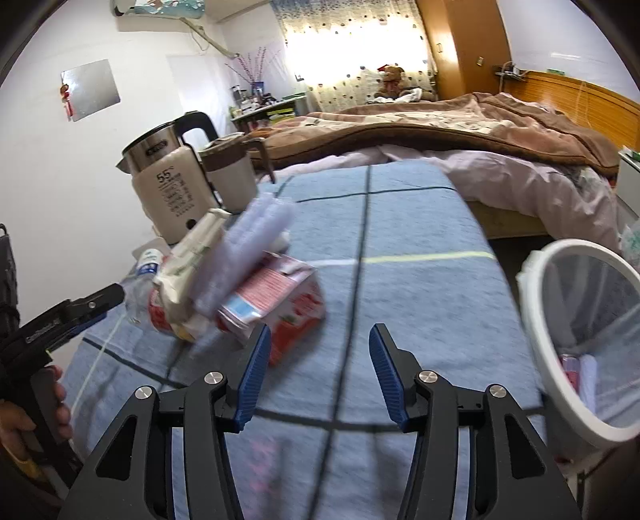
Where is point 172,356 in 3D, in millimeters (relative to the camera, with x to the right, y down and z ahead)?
(-146, 87, 206)

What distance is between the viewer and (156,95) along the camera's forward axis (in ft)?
3.797

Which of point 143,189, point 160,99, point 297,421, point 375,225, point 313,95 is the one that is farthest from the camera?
point 313,95

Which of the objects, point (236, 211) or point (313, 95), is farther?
point (313, 95)

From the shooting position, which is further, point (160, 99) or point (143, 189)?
point (160, 99)

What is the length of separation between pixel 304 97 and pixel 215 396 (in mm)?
2741

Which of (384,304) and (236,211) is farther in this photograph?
(236,211)

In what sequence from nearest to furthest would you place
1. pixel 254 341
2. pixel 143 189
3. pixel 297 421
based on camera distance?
pixel 254 341 → pixel 297 421 → pixel 143 189

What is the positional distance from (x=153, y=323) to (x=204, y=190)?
31.5 centimetres

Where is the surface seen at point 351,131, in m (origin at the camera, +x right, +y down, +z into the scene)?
(0.089, -0.377, 0.592)

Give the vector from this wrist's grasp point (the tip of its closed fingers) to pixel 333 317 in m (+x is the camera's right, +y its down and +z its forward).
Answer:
(0.011, 0.002, 0.071)

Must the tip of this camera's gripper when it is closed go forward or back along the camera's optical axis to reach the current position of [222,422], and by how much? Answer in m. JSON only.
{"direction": "back", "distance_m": 0.065}

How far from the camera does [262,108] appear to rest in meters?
2.034

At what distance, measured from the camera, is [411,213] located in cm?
28.2

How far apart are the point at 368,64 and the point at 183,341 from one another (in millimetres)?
2857

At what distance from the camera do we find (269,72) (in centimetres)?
204.1

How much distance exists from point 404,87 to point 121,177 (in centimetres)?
255.1

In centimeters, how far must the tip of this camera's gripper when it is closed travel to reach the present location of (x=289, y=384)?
6.0

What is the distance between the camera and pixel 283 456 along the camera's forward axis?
12.2 cm

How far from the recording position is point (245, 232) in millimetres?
175

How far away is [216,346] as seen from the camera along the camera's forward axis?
0.205 m

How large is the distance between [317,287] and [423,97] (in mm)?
2579

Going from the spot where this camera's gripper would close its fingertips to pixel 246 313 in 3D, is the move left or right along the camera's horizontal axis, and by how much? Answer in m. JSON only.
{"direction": "left", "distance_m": 0.048}

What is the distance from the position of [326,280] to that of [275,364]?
0.093 meters

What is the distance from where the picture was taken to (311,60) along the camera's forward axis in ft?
6.323

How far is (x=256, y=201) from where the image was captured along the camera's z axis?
7.52 inches

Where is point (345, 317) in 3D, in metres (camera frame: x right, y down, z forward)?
(0.022, 0.039, 0.196)
